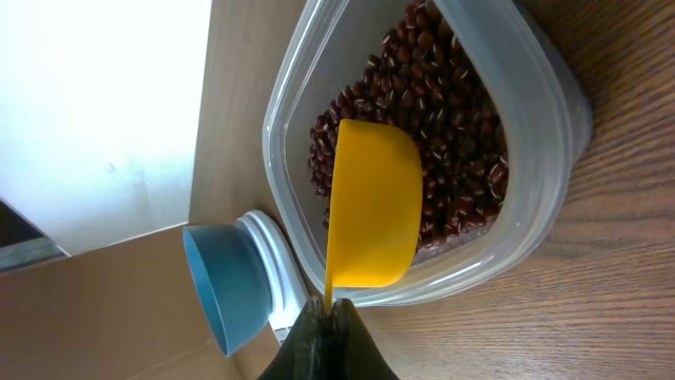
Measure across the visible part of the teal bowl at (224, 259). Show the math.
Actual size ≈ 14.1 cm
Opposite edges: (213, 226), (249, 339)
Size in pixels = sqrt((249 - 213)^2 + (339 - 226)^2) = 119 px
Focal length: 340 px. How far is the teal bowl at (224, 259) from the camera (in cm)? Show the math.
Depth = focal length * actual size / size in pixels = 340 * 14.1 / 119 = 40.3 cm
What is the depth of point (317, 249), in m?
0.20
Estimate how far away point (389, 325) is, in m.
0.28
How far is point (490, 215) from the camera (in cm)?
12.8
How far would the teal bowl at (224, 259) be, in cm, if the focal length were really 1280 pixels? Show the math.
Depth = focal length * actual size / size in pixels = 1280 * 14.1 / 119 = 151.7 cm
